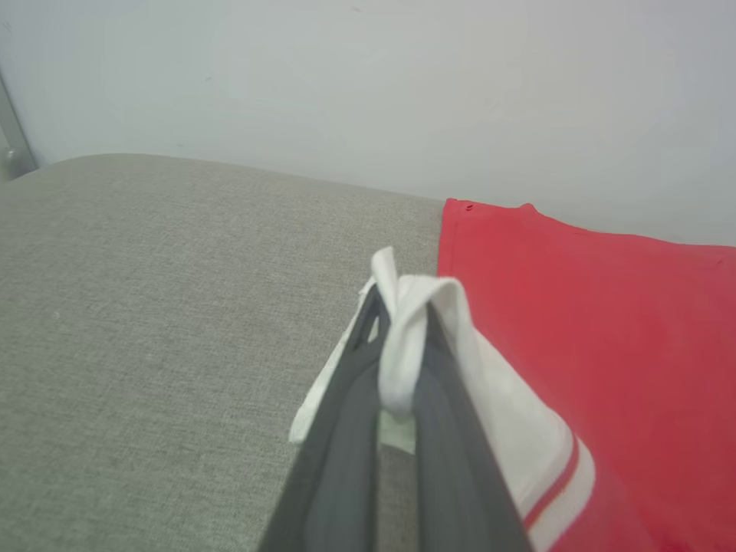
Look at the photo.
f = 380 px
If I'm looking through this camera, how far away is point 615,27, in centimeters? Approximately 42.7 cm
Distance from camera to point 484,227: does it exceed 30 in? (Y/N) N
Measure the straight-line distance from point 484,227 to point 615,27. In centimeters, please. Approximately 34.6 cm
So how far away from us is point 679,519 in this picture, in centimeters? Approximately 15.9 cm
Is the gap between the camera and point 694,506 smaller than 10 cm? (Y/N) N
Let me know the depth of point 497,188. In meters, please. Approximately 0.583 m
